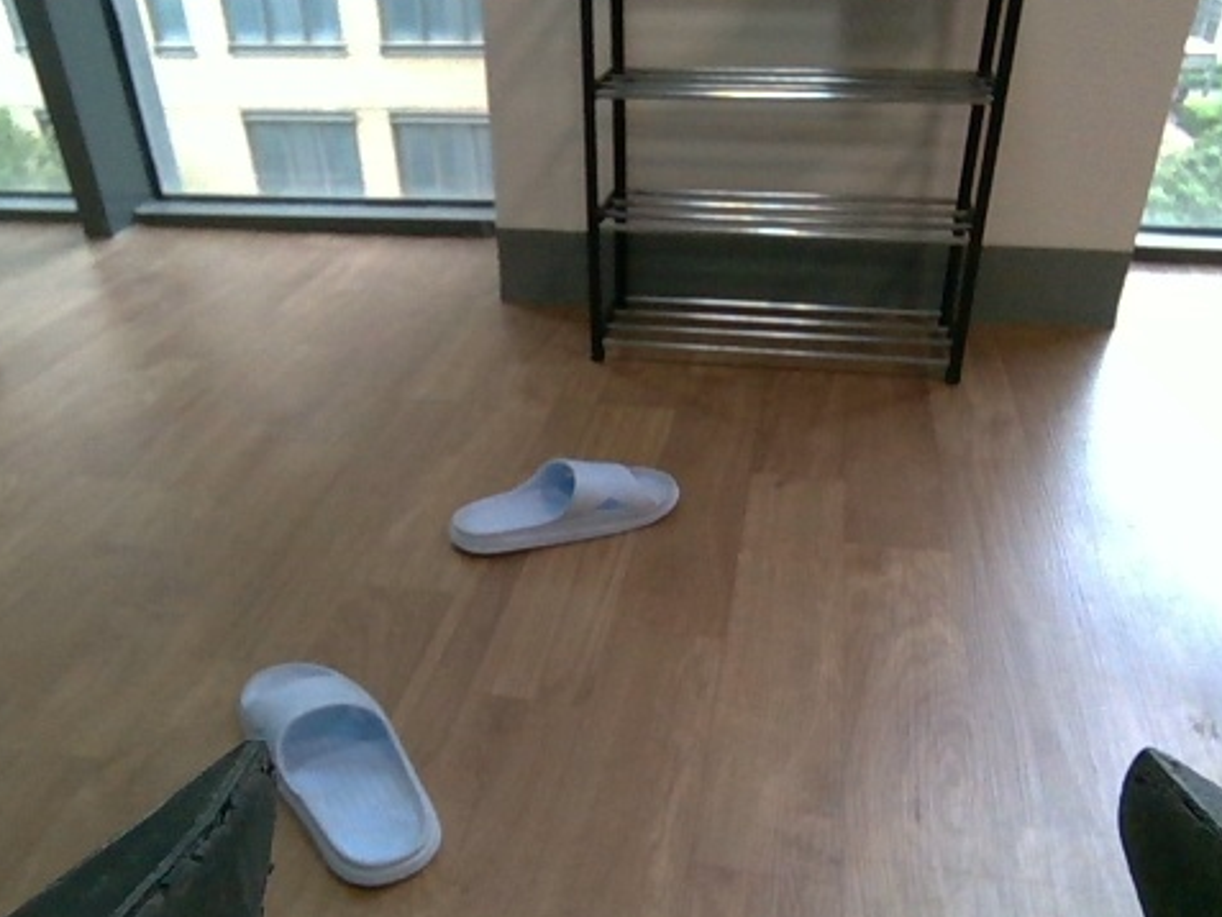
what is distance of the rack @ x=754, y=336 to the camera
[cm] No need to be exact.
It's roughly 152 centimetres from the lens.
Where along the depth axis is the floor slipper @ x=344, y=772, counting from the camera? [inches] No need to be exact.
The depth is 30 inches.
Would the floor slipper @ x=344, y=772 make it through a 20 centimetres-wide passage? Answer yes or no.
Yes.
